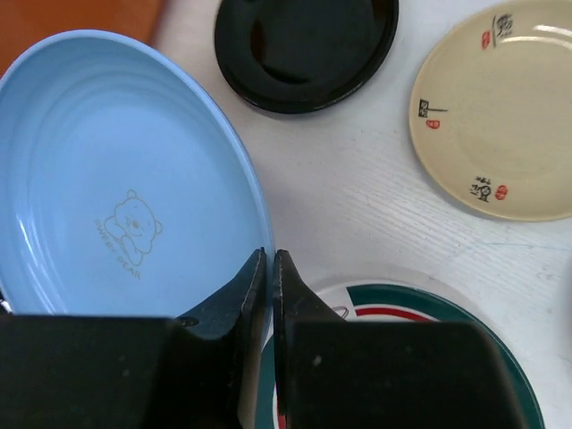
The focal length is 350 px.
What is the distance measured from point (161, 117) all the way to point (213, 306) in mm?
119

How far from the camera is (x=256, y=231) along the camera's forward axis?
0.523ft

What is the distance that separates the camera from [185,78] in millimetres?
144

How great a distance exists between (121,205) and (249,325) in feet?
0.503

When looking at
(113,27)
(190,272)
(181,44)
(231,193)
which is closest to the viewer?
(231,193)

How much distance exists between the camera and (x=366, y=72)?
260mm

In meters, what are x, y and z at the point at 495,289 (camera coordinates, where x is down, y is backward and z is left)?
(0.049, -0.243, -0.147)

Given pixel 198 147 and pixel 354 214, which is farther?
pixel 354 214

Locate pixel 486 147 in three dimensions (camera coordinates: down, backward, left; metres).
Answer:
(-0.051, -0.247, -0.142)

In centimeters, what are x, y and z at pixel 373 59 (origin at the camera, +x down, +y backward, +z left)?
(-12.0, -26.1, -6.5)

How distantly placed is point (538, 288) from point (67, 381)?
0.929 ft

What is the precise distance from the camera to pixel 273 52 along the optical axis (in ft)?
0.955

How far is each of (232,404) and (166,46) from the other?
0.347m

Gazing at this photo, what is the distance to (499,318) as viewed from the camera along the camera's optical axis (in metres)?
0.241

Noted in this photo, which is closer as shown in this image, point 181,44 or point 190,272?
point 190,272

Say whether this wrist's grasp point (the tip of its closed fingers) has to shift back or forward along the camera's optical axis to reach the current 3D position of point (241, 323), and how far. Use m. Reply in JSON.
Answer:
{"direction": "back", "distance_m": 0.074}

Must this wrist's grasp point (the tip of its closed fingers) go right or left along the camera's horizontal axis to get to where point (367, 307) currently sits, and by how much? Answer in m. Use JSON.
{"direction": "right", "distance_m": 0.065}

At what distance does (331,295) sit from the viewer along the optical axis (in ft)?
0.834

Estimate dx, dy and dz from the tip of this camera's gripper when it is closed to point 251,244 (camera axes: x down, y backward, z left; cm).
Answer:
(-0.5, -1.3, 1.0)

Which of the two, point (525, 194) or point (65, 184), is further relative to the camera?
point (525, 194)

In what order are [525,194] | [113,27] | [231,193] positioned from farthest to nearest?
[113,27] > [525,194] > [231,193]

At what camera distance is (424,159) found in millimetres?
246

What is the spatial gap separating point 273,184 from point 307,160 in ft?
0.115

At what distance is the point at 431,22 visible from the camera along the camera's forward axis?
0.265m

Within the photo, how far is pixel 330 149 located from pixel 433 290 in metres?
0.132

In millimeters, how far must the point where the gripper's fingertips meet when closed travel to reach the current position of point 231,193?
37

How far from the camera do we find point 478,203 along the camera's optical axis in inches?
9.33
